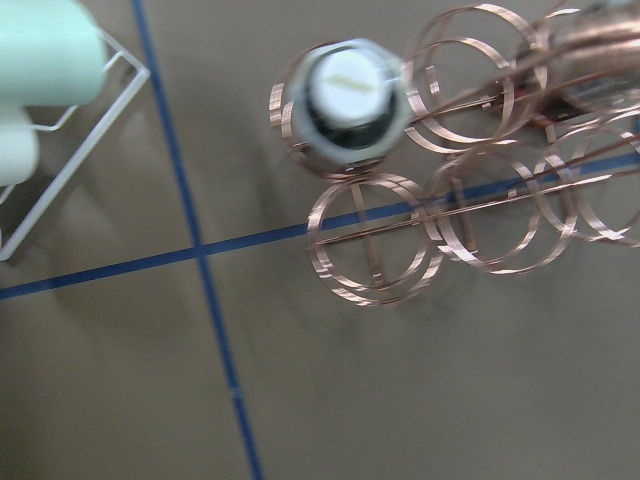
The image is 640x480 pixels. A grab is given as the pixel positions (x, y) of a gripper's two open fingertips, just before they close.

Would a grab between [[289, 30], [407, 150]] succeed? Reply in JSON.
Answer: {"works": true}

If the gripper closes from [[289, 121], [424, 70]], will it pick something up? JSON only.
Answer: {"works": true}

